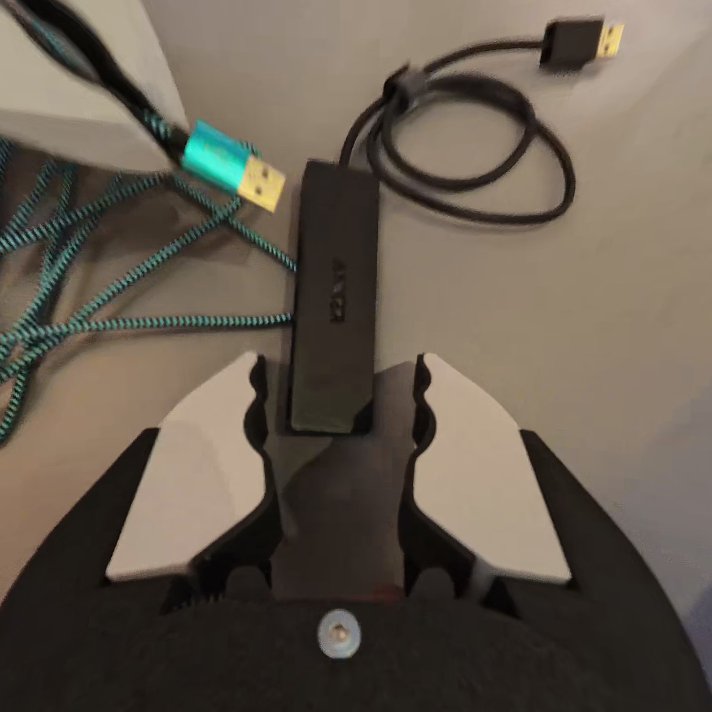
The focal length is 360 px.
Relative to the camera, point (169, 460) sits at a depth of 3.1 inches.
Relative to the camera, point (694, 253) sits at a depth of 7.0 inches.
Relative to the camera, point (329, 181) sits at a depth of 5.9 inches.
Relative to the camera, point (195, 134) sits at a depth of 4.2 inches.
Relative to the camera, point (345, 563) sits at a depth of 5.1 inches.
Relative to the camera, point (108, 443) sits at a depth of 5.1 inches.
